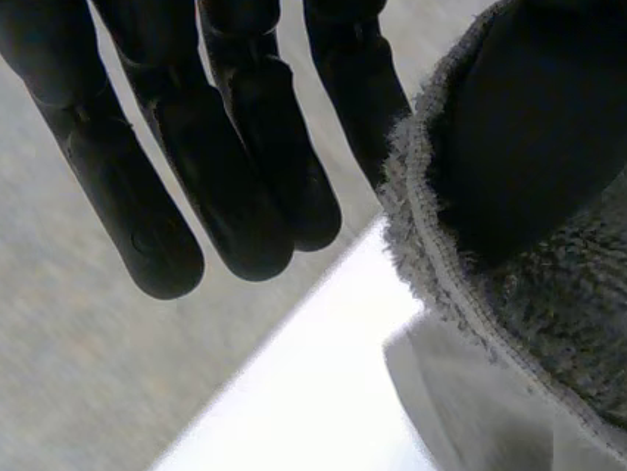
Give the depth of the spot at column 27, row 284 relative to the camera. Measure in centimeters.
60.8
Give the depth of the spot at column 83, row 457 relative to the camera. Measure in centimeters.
62.1
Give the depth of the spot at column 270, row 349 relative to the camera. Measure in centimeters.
65.2
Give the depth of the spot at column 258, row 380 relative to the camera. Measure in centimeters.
60.0
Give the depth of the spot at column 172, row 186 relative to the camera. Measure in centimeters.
66.3
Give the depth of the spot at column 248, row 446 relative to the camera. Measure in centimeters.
48.4
